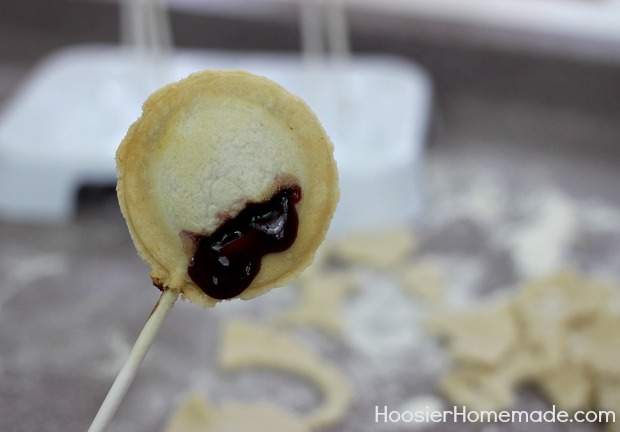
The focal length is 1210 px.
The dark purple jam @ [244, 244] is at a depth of 38 cm.
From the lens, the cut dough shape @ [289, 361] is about 54 cm away.
